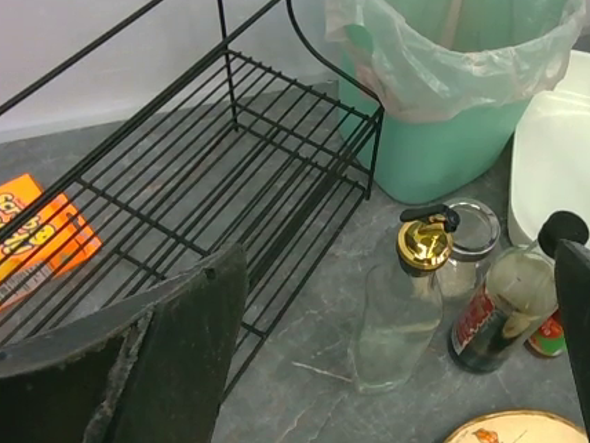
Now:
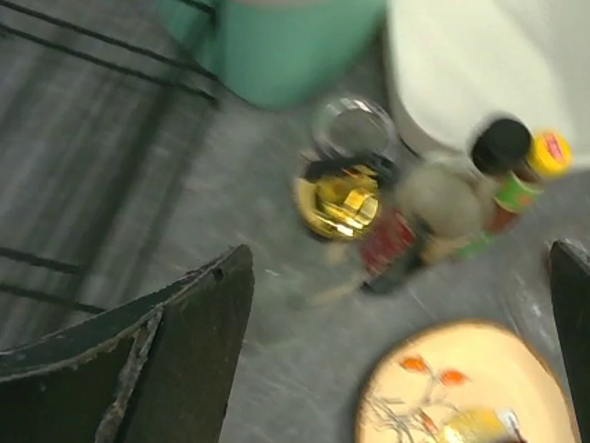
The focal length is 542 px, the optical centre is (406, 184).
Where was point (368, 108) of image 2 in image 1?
[480, 208]
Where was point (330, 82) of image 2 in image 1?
[456, 187]
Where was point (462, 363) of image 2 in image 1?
out of view
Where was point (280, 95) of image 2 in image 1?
[415, 193]
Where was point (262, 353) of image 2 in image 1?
[361, 395]
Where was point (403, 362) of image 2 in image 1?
[477, 432]
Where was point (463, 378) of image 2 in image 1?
out of view
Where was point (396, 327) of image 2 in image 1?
[478, 403]
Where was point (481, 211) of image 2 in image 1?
[550, 293]
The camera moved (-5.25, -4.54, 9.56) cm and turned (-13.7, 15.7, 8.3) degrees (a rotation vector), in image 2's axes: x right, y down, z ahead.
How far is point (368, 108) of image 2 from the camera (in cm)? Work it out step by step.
Same point in image 1: (480, 208)
Lens distortion: small
Corrected for the turn = (480, 208) rotated by (13.7, -15.7, -8.3) degrees = (323, 76)
Disparity in x = 323 - 368 = -45 px
Pixels from centre = 323 - 406 = -83 px
Depth = (focal length · move right - pixels from centre · move ahead) / disparity = (542 · (-5.25) - (-83) · 9.56) / (-45) = (-2845.5 - (-793.48)) / (-45) = -2052.02 / (-45) = 45.6 cm
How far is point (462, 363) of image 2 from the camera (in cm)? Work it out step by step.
Same point in image 1: out of view, so can't triangulate
Depth by eye ≈ 48.5 cm
